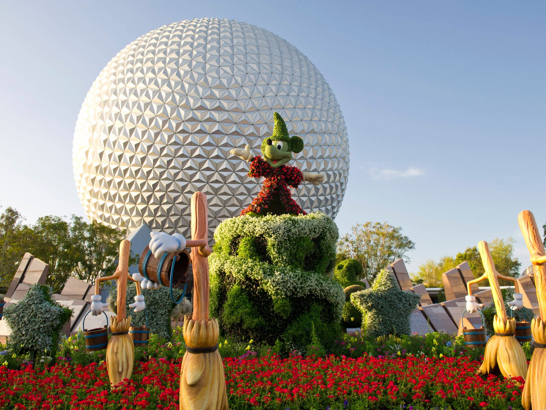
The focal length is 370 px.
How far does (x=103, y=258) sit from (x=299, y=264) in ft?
47.5

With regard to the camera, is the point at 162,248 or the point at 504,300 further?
the point at 504,300

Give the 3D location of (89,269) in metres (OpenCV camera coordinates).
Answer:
(-9.38, 3.28, 18.62)

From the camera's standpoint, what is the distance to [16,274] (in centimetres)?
1311

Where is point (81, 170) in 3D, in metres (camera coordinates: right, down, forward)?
(-10.55, -1.90, 20.02)

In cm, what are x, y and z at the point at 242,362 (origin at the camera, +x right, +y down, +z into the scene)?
(-49, 252, 588)

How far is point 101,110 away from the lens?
18.9 meters

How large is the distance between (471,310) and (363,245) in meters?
24.3

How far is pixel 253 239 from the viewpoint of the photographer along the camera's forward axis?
7.72 metres

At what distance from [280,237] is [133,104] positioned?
13796 millimetres

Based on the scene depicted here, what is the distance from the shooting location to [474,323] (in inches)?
463

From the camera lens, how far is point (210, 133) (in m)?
17.3

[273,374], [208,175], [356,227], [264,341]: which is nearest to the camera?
[273,374]

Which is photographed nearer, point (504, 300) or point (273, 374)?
point (273, 374)

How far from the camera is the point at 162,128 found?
17.4 m

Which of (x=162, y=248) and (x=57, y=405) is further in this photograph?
(x=57, y=405)

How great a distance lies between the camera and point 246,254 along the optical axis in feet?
25.0

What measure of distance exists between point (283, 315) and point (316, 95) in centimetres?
1556

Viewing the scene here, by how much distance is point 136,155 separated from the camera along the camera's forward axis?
17.7 m

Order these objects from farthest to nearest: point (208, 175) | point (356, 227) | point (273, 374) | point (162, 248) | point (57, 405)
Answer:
1. point (356, 227)
2. point (208, 175)
3. point (273, 374)
4. point (57, 405)
5. point (162, 248)

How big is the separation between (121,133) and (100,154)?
1.75 metres

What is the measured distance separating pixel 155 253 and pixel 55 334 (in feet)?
16.7

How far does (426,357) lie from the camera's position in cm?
663
